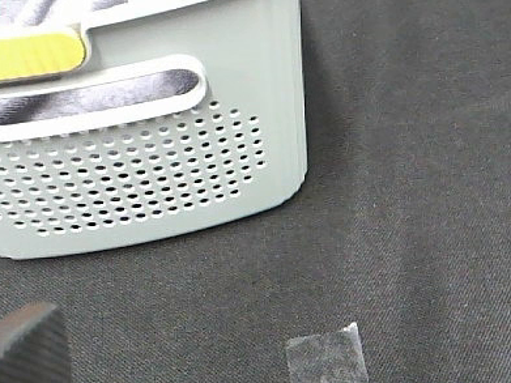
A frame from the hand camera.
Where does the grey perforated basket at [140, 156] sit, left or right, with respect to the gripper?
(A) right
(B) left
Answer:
B
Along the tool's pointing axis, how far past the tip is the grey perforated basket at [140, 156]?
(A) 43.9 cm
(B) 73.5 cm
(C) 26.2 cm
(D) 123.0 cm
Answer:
C
